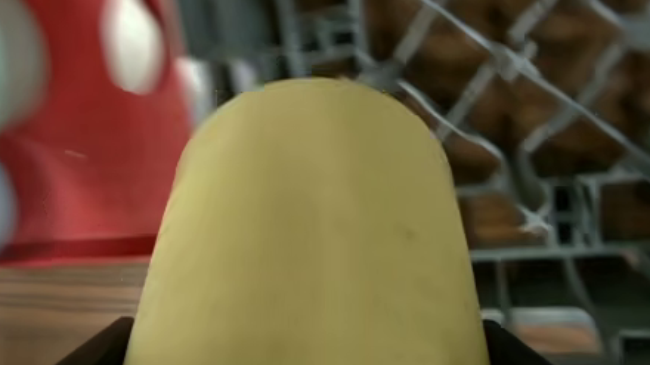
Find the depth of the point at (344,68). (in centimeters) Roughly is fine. 25 centimetres
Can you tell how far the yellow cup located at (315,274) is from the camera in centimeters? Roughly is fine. 7 centimetres
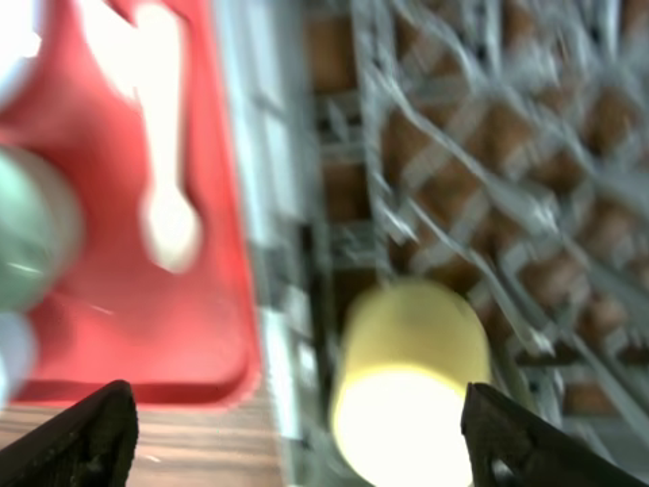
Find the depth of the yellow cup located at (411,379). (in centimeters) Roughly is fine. 18 centimetres
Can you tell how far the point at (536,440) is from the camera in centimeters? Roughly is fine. 7 centimetres
